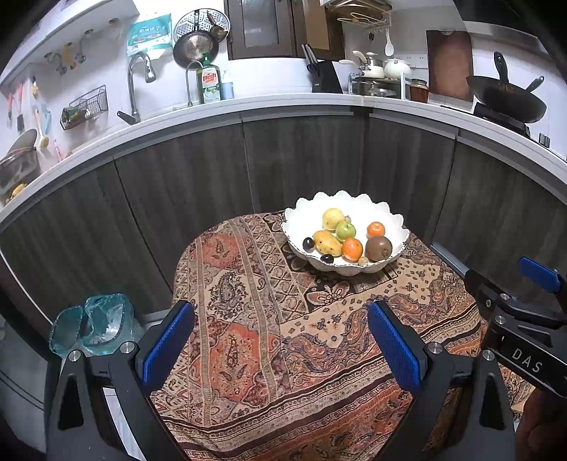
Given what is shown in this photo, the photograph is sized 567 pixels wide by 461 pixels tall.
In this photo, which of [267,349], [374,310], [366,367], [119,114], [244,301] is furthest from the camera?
[119,114]

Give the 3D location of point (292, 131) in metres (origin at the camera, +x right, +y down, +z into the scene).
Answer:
(0.035, -0.345, 0.624)

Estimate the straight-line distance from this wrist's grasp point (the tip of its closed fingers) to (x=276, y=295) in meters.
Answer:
0.27

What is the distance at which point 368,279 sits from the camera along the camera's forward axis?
1.342 feet

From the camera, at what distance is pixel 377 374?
25.1 cm

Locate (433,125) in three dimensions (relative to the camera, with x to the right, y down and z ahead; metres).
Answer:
(0.407, -0.308, 0.413)

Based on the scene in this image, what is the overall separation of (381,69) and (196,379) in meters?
1.49

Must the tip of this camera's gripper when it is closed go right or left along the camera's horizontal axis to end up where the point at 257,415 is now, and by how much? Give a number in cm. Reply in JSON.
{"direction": "left", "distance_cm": 3.1}

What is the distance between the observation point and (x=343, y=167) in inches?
30.11

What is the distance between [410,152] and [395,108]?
0.471ft

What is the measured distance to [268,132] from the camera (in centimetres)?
60.1

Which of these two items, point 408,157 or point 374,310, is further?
point 408,157

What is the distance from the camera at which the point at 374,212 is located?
1.723ft

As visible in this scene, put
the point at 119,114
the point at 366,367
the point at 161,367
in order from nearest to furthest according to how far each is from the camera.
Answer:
the point at 161,367 < the point at 366,367 < the point at 119,114

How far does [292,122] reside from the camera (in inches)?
23.89

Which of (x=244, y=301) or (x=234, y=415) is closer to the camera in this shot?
(x=234, y=415)

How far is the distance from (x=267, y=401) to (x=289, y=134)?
676 millimetres

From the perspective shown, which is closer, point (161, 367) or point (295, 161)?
point (161, 367)

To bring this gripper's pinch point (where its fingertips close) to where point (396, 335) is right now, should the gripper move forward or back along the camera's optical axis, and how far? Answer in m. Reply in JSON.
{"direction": "back", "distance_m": 0.053}

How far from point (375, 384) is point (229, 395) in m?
0.21

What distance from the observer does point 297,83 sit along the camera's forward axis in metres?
0.99

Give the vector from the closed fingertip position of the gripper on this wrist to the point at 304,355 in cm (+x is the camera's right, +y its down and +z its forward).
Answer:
(3.5, 13.7, 16.3)

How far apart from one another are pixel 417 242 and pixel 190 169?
0.66 metres

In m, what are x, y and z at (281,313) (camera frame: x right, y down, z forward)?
(0.001, 0.126, 0.362)

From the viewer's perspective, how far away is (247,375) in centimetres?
27.1

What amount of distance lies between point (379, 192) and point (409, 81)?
676 millimetres

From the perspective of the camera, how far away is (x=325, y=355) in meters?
0.29
